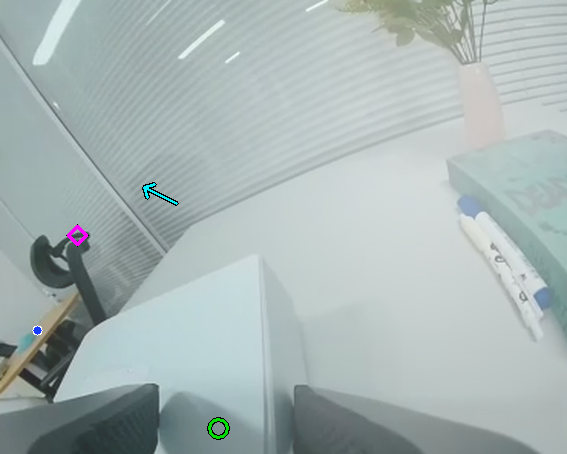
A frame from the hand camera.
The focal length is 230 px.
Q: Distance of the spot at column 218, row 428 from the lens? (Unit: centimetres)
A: Around 6.7 cm
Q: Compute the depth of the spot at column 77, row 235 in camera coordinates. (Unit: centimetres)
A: Around 58.4 cm
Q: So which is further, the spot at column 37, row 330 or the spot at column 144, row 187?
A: The spot at column 37, row 330
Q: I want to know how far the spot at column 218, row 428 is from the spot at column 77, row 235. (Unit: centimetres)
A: Around 84.0 cm
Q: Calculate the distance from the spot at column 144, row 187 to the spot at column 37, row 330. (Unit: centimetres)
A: Around 151.9 cm
